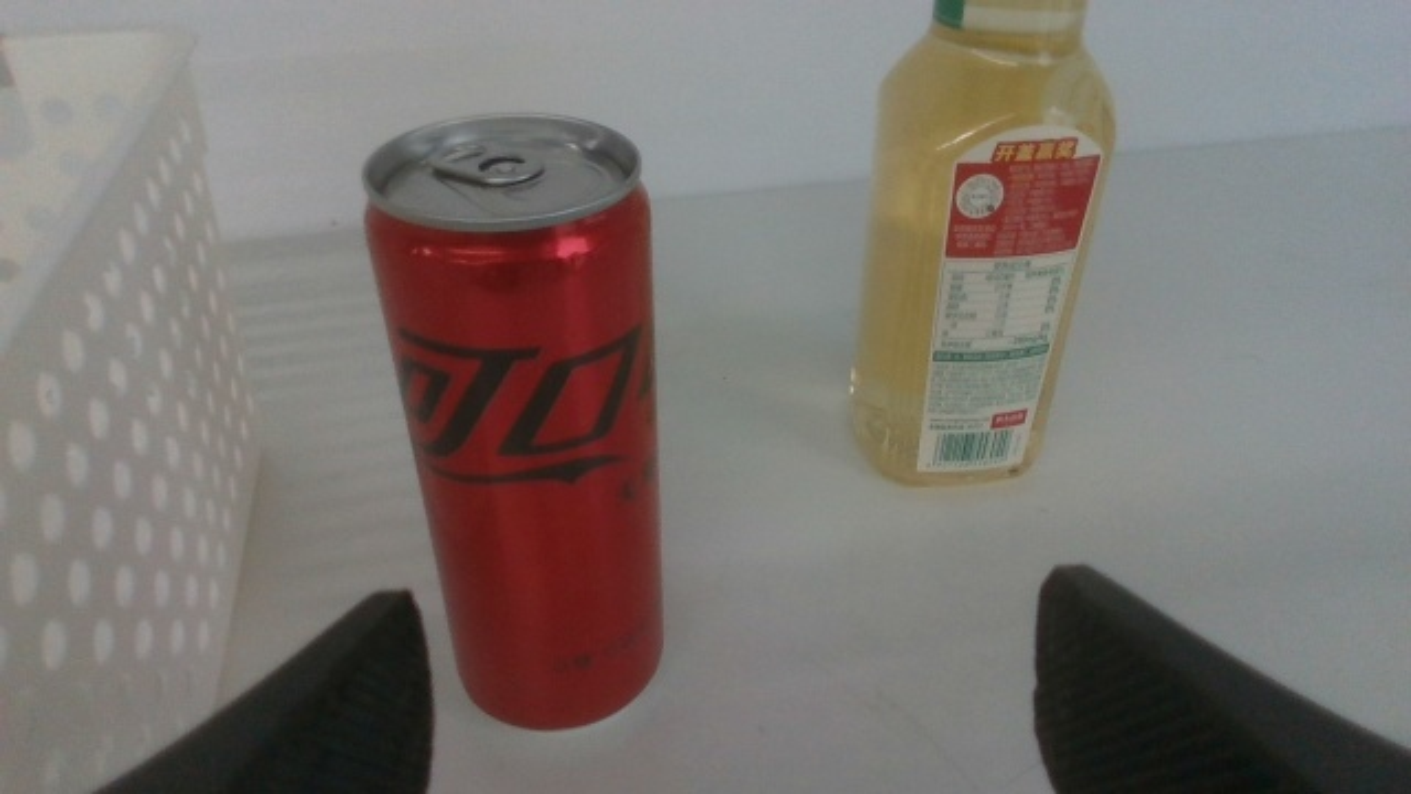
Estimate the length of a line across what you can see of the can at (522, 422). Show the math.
True span ~ 5.2 cm
Edges: (408, 427), (654, 417)
Span in the image = sqrt((654 - 408)**2 + (427 - 417)**2) = 246 px
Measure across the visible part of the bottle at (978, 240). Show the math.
True span ~ 6.4 cm
Edges: (868, 229), (1085, 251)
Span in the image = sqrt((1085 - 868)**2 + (251 - 229)**2) = 218 px
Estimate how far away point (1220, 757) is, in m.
0.080
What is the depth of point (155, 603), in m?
0.222
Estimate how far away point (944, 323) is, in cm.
30.0
